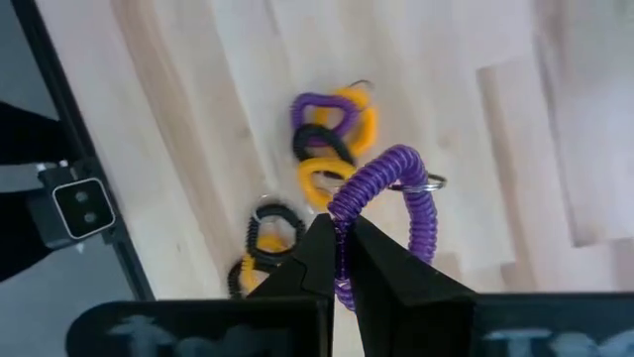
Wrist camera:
Q: If the end effector should aim straight at the purple spring keychain seen at x=397, y=165, what in-plane move is needed? Measure in millimetres. Reply in plain English.
A: Move 17 mm to the right and 21 mm up to align with the purple spring keychain seen at x=397, y=165.
Q: How far must the jaws travel forward to reach the level of the purple spring keychain seen at x=397, y=165? Measure in millimetres. Reply in plain English.
A: Something like 8 mm.
